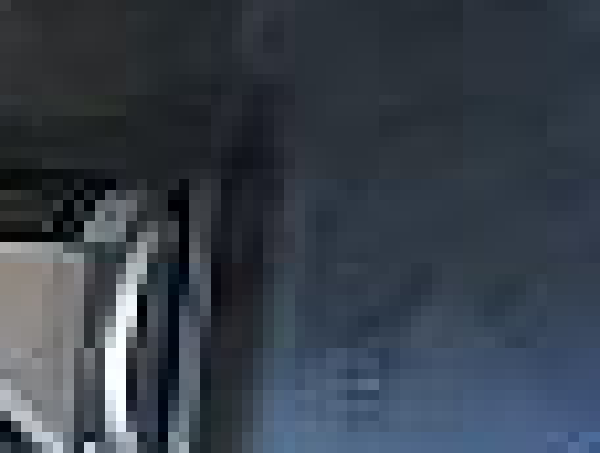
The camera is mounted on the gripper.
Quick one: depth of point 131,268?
35 centimetres
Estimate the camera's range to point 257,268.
41 centimetres
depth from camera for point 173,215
37 centimetres
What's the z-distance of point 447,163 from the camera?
41 centimetres
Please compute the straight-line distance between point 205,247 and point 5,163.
15 centimetres
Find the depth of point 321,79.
42 centimetres
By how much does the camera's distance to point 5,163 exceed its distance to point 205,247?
9 centimetres
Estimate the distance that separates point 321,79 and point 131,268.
13 centimetres
